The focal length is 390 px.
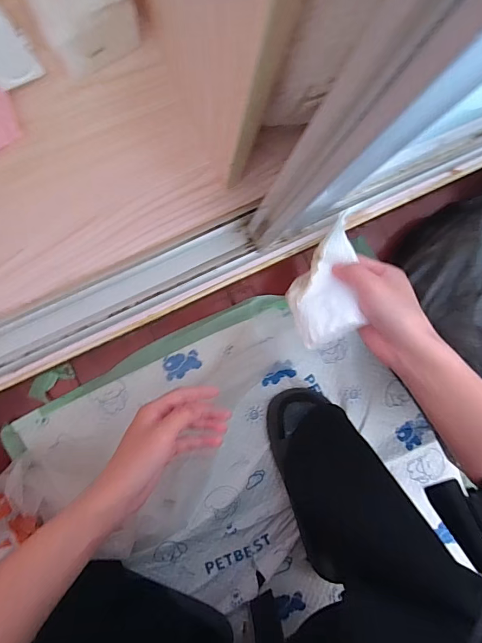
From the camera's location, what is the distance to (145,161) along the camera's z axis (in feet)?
1.42

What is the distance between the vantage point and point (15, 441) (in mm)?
487

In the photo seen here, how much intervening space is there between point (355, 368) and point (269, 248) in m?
0.22

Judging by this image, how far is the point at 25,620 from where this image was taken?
0.27m

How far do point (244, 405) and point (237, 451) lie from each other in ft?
0.21

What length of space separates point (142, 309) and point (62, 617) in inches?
17.28

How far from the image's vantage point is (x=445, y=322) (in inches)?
17.17

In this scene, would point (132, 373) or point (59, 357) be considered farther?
point (132, 373)

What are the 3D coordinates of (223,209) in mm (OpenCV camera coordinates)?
(-21, -128, 442)

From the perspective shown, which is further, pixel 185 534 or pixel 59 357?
pixel 185 534

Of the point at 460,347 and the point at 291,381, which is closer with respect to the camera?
the point at 460,347

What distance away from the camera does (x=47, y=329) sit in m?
0.41

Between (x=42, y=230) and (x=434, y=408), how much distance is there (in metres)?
0.43

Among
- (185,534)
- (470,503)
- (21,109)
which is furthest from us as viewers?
(185,534)

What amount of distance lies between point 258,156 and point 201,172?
67mm

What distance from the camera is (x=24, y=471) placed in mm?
445

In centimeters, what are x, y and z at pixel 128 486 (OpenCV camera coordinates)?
(-9.8, 14.2, 32.4)

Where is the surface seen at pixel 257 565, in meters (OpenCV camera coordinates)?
(0.022, 0.338, 0.538)

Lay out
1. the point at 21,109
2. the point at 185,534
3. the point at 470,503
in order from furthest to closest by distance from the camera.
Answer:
the point at 185,534 > the point at 21,109 > the point at 470,503

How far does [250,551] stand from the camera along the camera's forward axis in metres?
0.54

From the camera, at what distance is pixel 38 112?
40.4 centimetres

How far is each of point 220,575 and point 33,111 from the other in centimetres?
62.9

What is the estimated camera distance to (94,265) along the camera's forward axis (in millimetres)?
426
